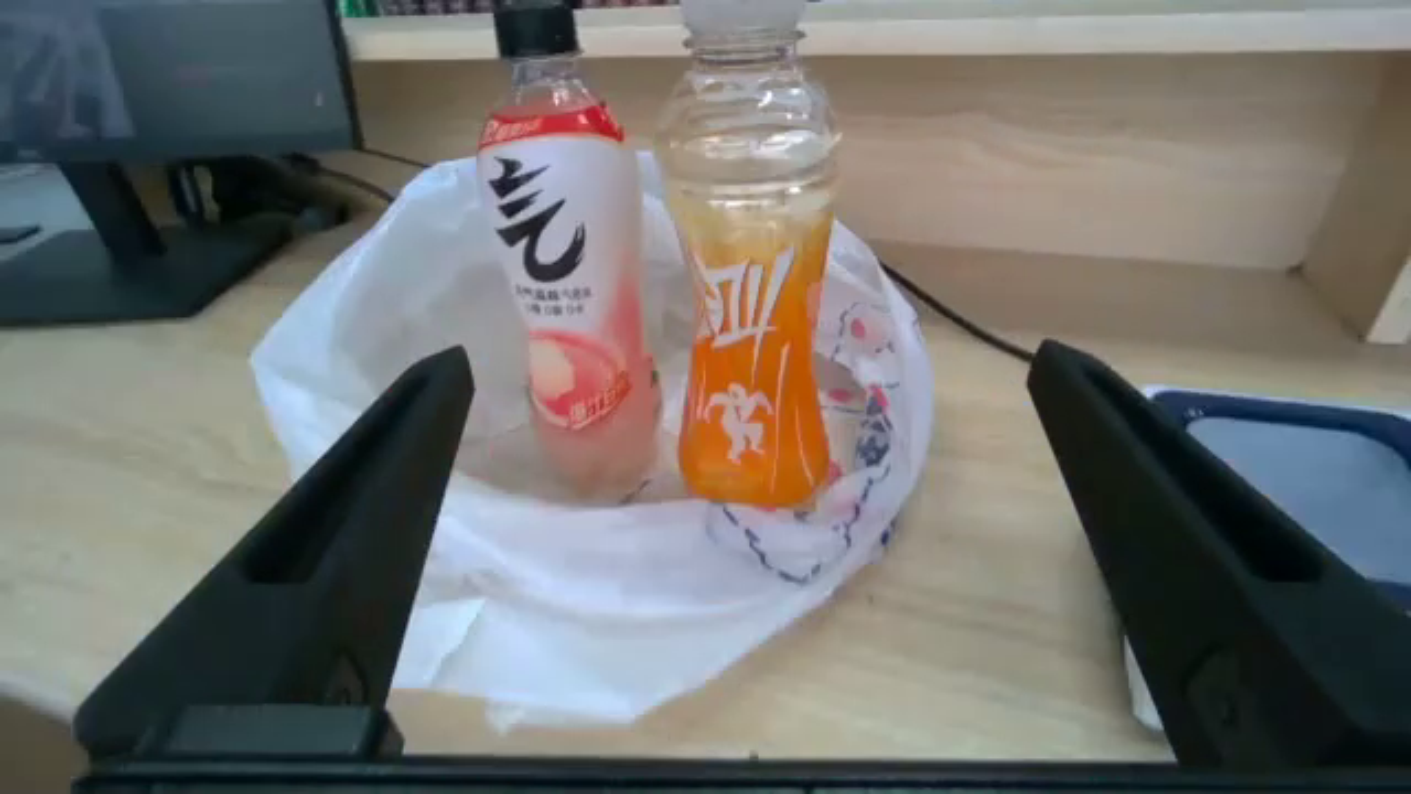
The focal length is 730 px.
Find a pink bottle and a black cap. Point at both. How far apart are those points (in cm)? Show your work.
Pink bottle: at (556, 164), depth ≈ 27.2 cm
Black cap: at (536, 31), depth ≈ 26.4 cm
Offset across the image ≈ 4.6 cm
Depth offset = 27.2 − 26.4 = 0.8 cm
Total distance = √(offset across the image² + depth offset²) = √(4.6² + 0.8²) = 4.7 cm
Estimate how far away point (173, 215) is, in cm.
71.9
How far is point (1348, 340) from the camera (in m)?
0.439
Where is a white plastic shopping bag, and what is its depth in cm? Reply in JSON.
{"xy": [596, 605], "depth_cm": 26.5}
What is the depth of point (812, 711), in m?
0.260
